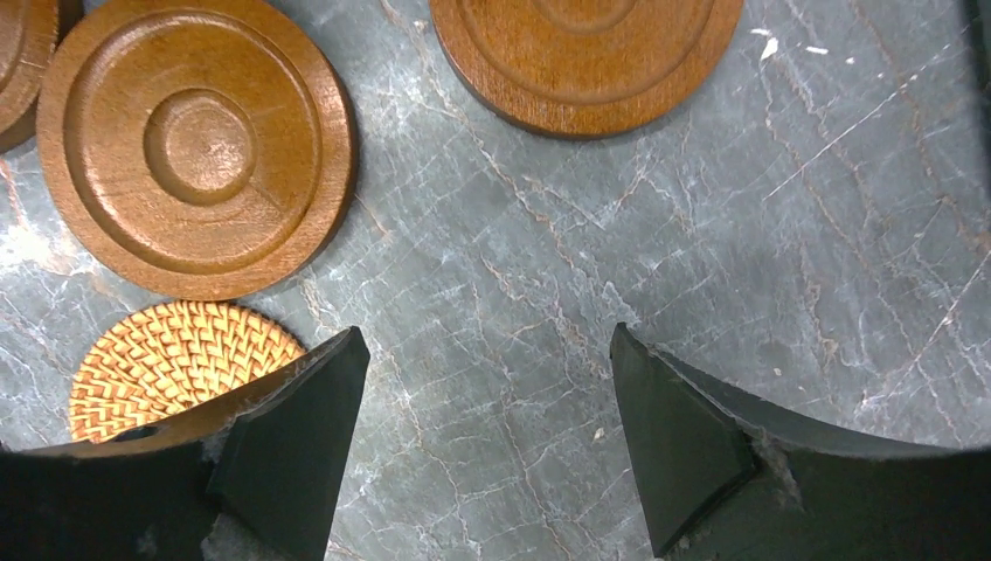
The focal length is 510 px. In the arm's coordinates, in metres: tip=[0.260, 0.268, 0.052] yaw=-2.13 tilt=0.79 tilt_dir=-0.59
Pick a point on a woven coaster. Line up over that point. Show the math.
Woven coaster: pixel (187, 350)
Where the gripper would land: (485, 314)
Error right in the image ≈ -0.112 m
Error up in the image ≈ -0.013 m
Image right, in the arm's axes = (cos(yaw), sin(yaw)) = (cos(-2.13), sin(-2.13)) = (-0.531, -0.848)
Image up, in the arm's axes = (-sin(yaw), cos(yaw)) = (0.848, -0.531)
Move = error right × image right + error up × image up = -0.112 × (-0.531, -0.848) + (-0.013) × (0.848, -0.531) = (0.048, 0.102) m
Target = tip + move = (0.260, 0.268) + (0.048, 0.102) = (0.308, 0.370) m
Length of the move = √(0.048² + 0.102²) = 0.113 m
Lined up to begin with (within 0.02 m)? 0.113 ≥ 0.02, so no
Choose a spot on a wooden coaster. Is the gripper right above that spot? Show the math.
Wooden coaster: pixel (198, 129)
Where the gripper would land: (485, 314)
Error right in the image ≈ -0.103 m
Error up in the image ≈ 0.068 m
Image right, in the arm's axes = (cos(yaw), sin(yaw)) = (cos(-2.13), sin(-2.13)) = (-0.531, -0.848)
Image up, in the arm's axes = (-sin(yaw), cos(yaw)) = (0.848, -0.531)
Move = error right × image right + error up × image up = -0.103 × (-0.531, -0.848) + 0.068 × (0.848, -0.531) = (0.112, 0.051) m
Target = tip + move = (0.260, 0.268) + (0.112, 0.051) = (0.372, 0.319) m
Length of the move = √(0.112² + 0.051²) = 0.123 m
Lined up (within 0.02 m)? 0.123 ≥ 0.02, so no
